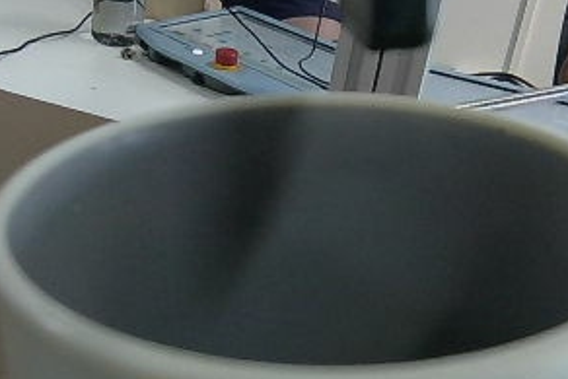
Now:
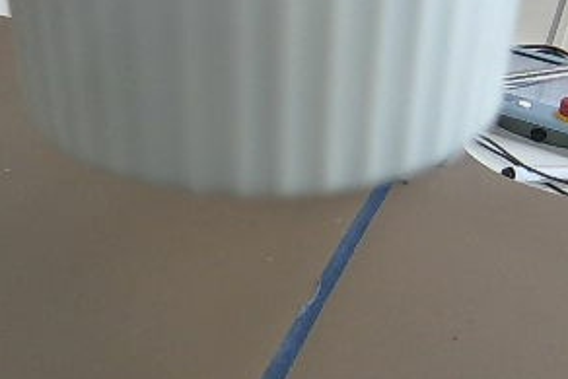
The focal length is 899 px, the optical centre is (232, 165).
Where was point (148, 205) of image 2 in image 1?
hidden
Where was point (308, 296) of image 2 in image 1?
hidden
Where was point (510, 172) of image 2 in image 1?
hidden
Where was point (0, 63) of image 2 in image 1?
out of view
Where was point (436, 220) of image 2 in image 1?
hidden
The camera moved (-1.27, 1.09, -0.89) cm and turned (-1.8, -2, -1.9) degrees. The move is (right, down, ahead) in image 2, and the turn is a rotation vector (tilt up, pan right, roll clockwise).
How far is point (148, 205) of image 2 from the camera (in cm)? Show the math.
Match in image 1: hidden, so can't triangulate
Estimated depth ≈ 54.7 cm
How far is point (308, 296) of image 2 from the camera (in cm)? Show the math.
Match in image 1: hidden, so can't triangulate
Estimated depth ≈ 48.7 cm
